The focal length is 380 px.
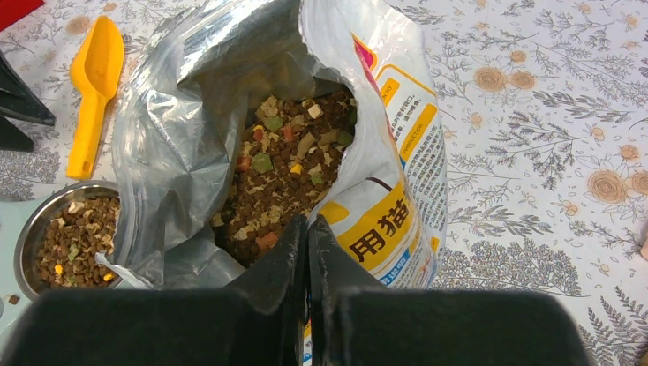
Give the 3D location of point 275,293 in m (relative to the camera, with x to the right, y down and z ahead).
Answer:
(-0.010, 0.022, 0.076)

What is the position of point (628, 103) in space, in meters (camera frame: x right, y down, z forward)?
(0.370, -0.097, 0.473)

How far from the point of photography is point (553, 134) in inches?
18.13

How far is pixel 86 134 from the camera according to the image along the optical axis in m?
0.46

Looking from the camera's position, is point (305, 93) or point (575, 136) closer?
point (305, 93)

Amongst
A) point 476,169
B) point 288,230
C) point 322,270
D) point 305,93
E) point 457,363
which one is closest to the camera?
point 457,363

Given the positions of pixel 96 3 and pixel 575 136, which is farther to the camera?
pixel 96 3

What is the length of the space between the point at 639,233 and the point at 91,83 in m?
0.65

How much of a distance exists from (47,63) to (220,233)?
474 millimetres

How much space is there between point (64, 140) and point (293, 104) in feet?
1.14

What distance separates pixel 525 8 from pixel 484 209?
31.8 centimetres

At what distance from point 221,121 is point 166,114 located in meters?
0.04

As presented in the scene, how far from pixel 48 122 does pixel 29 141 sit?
0.09 metres

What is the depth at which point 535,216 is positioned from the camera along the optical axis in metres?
0.42

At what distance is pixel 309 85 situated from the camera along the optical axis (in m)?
0.31

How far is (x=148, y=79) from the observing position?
0.744ft

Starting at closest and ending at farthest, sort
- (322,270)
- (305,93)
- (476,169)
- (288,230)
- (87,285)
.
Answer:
(322,270), (288,230), (305,93), (87,285), (476,169)

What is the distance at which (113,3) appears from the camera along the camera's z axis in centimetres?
58.8

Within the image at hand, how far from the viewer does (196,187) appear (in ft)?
0.82

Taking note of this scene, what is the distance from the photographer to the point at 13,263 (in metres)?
0.37

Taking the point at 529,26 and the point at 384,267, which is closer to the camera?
the point at 384,267

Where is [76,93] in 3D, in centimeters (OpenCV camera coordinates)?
(-34.9, -12.7, 51.9)

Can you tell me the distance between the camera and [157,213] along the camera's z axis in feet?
0.66
